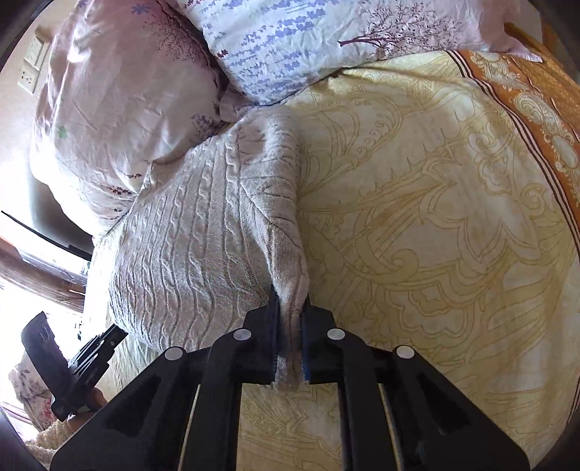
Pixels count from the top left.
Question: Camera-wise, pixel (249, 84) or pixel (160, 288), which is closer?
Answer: pixel (160, 288)

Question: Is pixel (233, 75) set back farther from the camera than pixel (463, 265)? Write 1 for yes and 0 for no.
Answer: 1

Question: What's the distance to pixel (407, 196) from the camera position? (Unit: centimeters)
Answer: 13.2

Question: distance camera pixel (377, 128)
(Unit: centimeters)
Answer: 16.1

